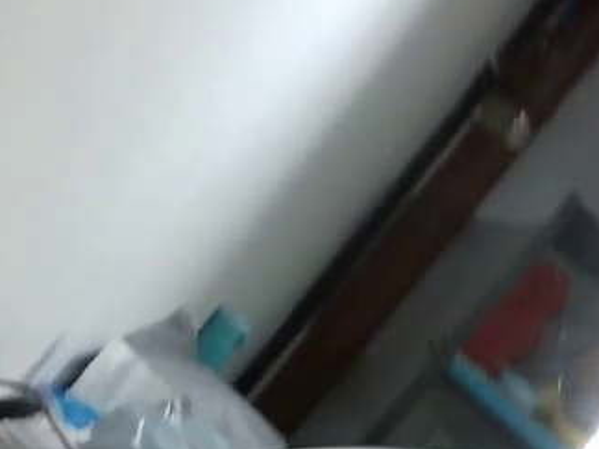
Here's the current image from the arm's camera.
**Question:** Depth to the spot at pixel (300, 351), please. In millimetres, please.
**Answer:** About 2774mm.

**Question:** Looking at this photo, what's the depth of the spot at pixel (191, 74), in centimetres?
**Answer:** About 104.5cm.

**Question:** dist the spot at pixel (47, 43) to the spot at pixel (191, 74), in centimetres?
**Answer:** About 28.8cm.

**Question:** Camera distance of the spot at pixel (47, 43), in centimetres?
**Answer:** About 76.7cm.

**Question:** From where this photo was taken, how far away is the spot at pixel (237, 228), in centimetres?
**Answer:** About 164.4cm.

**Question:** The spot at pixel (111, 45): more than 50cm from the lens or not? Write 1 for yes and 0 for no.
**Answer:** 1

